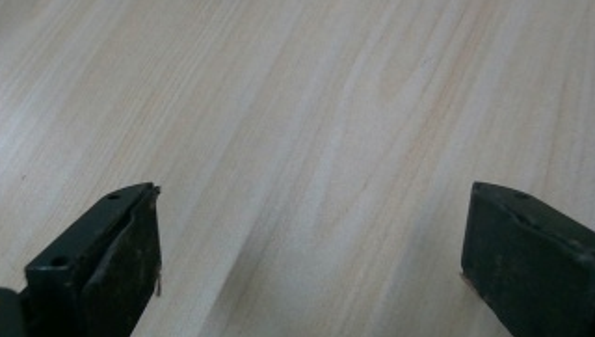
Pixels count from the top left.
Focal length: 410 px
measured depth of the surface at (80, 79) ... 0.17 metres
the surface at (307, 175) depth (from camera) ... 0.13 metres
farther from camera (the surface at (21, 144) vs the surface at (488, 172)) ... The surface at (21, 144)
